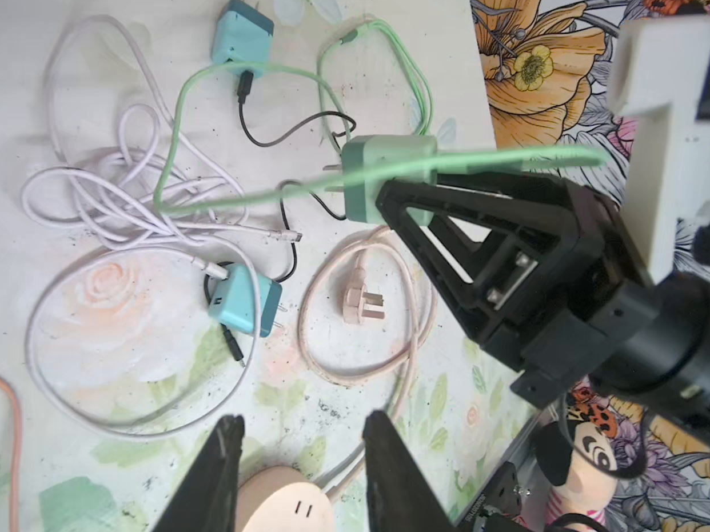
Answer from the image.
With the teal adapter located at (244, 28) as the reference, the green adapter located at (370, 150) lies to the right in the picture.
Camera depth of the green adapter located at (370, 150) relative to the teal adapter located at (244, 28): closer.
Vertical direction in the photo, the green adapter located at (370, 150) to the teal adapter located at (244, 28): up.
